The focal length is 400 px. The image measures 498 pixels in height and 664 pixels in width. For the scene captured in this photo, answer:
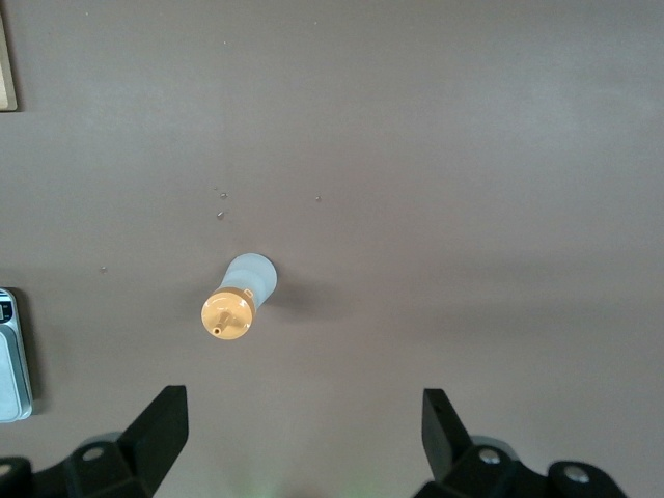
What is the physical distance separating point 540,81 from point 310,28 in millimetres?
309

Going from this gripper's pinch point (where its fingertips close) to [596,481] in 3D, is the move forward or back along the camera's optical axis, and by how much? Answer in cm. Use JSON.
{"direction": "back", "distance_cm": 7.1}

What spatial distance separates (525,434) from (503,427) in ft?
0.122

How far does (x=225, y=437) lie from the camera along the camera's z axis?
628mm

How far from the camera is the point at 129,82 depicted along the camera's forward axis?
1.719 feet

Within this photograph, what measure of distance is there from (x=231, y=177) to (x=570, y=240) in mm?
483

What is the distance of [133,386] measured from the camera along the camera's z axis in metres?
0.610

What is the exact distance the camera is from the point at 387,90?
1.730ft

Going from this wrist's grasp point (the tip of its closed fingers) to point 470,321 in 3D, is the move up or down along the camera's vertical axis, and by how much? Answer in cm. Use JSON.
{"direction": "down", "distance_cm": 4.4}

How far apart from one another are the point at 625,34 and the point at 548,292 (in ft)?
1.156

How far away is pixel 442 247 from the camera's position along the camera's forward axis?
56.9cm

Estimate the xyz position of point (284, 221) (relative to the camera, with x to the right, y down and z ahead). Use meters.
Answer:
(-0.069, -0.041, 0.561)

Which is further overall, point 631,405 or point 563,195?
point 631,405

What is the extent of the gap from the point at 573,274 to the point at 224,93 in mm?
549

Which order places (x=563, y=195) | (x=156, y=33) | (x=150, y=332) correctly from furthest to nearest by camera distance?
(x=150, y=332), (x=563, y=195), (x=156, y=33)

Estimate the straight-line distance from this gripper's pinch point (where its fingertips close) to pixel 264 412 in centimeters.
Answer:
50.4

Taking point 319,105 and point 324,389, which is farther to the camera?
point 324,389

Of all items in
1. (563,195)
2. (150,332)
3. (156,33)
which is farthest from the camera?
(150,332)

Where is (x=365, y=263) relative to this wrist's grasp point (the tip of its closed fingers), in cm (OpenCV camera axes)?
(5.5, -4.2, 40.9)

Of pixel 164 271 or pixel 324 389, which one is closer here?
pixel 164 271

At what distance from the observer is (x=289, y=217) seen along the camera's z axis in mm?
560

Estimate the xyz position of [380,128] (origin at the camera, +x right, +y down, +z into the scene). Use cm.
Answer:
(6.1, -16.4, 53.7)

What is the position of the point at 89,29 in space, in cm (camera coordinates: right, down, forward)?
(-31.5, -28.5, 51.2)

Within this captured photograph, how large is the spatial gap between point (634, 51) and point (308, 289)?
0.536 metres

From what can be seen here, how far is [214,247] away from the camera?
568 mm

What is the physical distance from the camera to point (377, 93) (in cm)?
52.8

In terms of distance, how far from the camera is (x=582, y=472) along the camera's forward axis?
0.313 ft
